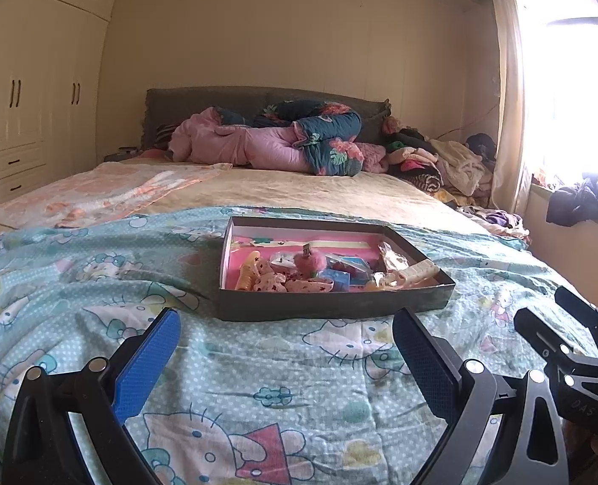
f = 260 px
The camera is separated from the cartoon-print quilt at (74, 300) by 0.21 m.
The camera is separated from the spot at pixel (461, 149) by 1.73 m.
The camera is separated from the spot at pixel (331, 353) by 0.22 m.
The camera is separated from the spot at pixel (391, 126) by 1.94 m.
